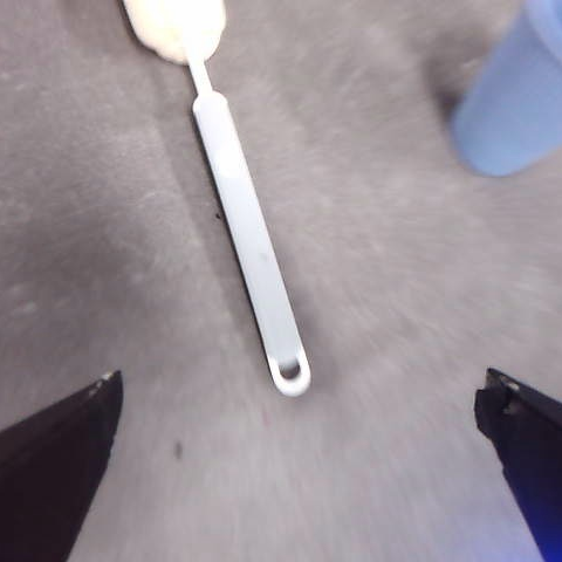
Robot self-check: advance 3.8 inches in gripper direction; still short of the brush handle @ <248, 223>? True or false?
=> true
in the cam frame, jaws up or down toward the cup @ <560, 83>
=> up
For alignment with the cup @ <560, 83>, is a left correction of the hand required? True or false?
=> false
